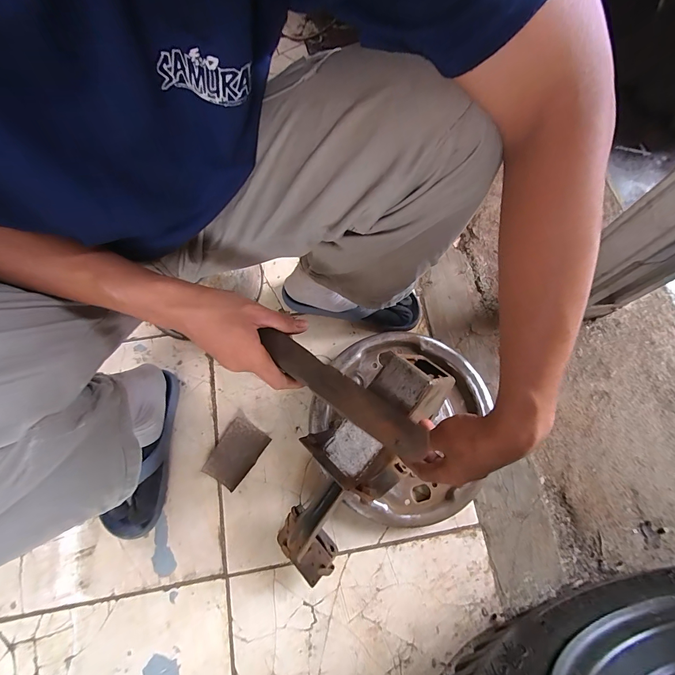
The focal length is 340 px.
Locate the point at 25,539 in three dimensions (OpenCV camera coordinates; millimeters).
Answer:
(-260, 168, 283)

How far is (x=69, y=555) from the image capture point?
52.7 cm

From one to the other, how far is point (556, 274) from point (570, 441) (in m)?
0.506

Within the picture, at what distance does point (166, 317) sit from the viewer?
322mm

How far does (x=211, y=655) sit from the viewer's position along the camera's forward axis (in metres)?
0.486

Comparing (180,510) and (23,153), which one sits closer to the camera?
(23,153)

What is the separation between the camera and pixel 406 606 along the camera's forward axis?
0.510 m

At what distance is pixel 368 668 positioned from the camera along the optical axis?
1.595ft

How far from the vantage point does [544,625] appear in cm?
41.3

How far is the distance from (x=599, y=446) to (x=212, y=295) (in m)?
0.680

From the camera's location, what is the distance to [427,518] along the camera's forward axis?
0.522 meters

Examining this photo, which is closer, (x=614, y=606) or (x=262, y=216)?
(x=262, y=216)

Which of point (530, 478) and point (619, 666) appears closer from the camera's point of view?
point (619, 666)

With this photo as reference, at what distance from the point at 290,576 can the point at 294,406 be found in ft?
0.835

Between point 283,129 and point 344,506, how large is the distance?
507 millimetres

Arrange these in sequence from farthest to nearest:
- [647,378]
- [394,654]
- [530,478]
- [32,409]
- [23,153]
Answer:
[647,378] > [530,478] > [394,654] > [32,409] > [23,153]

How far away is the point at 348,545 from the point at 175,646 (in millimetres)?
280

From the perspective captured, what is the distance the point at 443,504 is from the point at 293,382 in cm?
35.3

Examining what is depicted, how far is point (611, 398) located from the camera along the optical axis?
2.026 ft

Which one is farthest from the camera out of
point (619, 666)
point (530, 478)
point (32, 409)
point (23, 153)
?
point (530, 478)

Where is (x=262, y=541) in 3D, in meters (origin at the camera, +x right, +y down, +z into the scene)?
(-0.117, 0.321, 0.534)

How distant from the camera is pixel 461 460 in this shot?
1.003 ft

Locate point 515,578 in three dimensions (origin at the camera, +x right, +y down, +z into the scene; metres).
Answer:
(0.277, 0.375, 0.529)
